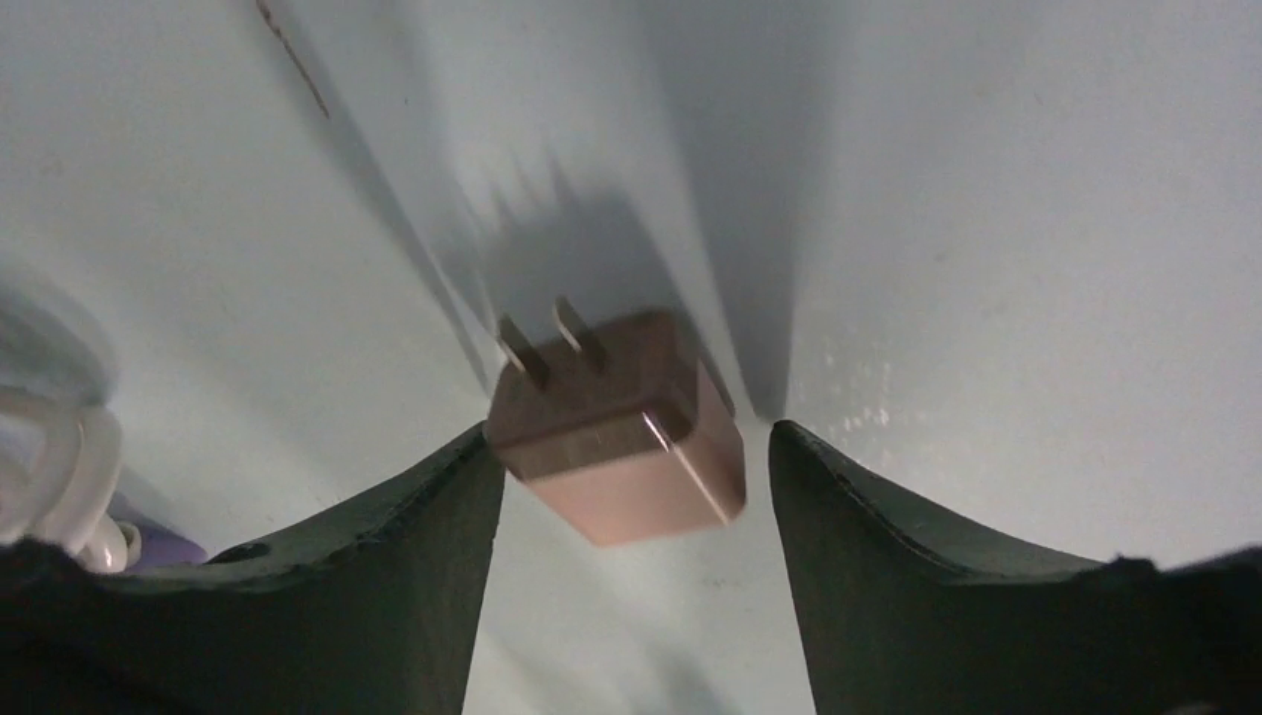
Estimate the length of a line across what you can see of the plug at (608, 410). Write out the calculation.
Actual span ≈ 4.9 cm
Edges: (595, 328), (630, 541)
Apparent span = √((630 - 595)² + (541 - 328)²) = 216 px
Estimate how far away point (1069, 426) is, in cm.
14.7
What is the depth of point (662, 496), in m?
0.130
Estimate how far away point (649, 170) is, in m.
0.110
